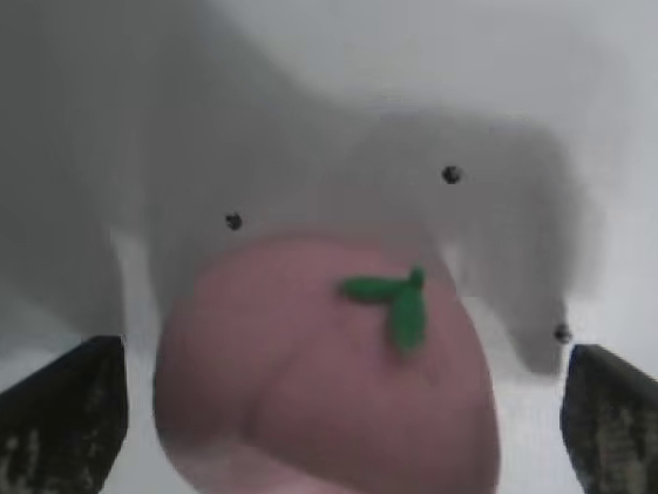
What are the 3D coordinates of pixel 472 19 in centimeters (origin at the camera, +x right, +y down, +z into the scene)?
(2.9, -4.6, 11.9)

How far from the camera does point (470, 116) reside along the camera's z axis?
123 mm

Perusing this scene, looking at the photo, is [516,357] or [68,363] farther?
[516,357]

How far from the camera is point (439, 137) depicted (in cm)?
12.4

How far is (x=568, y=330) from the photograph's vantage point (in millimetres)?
134

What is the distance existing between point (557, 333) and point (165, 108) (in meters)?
0.10

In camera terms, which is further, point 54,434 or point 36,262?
point 36,262

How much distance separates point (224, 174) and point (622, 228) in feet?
0.28

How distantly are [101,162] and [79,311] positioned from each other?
3.4cm

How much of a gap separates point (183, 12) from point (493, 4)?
6.2 centimetres

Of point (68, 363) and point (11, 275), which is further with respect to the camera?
point (11, 275)

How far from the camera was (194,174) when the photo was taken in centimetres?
12.9

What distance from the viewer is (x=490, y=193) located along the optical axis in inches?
4.99

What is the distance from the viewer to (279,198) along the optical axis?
128mm

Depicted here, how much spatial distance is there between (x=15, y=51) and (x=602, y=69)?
0.12 metres

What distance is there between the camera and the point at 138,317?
13.8 cm

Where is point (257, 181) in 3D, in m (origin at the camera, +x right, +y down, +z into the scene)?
(-0.015, -0.014, 0.128)

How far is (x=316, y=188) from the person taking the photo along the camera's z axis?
127 millimetres

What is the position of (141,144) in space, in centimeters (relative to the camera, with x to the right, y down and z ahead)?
(-3.9, -2.2, 12.8)

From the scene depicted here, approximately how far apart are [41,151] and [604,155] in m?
0.12

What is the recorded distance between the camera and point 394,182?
12.6cm
